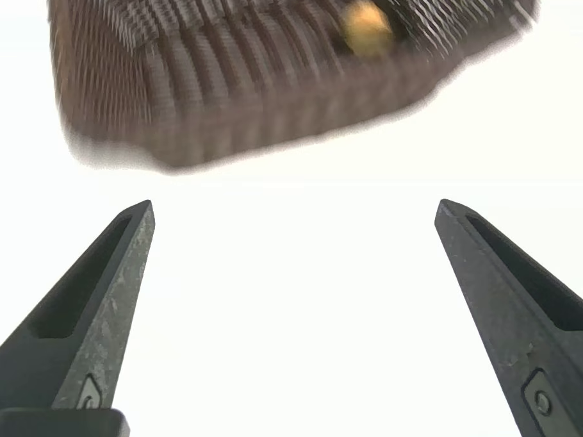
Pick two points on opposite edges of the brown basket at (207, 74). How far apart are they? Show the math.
Real size ≈ 27.0 cm
Edges: (55, 78), (442, 78)
Size in pixels = 442 - 55 = 387 px
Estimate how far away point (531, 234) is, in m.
0.320
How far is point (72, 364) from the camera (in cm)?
6.8
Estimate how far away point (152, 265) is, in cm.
34.1
